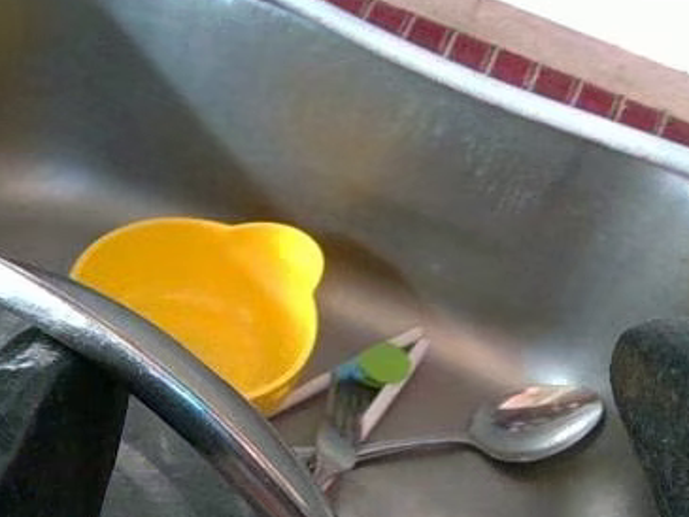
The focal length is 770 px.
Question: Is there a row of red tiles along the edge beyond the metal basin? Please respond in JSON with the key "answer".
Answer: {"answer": "yes"}

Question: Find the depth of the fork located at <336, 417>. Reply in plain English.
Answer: Maybe 34.0 cm.

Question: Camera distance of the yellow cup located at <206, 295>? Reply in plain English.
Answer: That's 33.2 cm.

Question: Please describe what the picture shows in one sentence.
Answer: The picture shows a metal sink containing a yellow bowl-like container, a spoon, a fork and some pale, slender items with a green round piece, with a curved metal bar and dark gripper parts in the foreground.

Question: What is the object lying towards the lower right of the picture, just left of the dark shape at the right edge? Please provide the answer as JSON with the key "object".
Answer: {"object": "spoon"}

